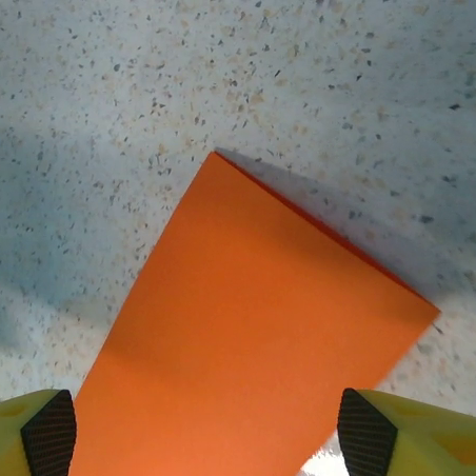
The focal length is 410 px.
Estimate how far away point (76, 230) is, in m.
0.20
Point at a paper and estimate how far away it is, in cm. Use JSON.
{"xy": [241, 358], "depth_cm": 15.6}
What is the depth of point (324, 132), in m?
0.14
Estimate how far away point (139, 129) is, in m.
0.17
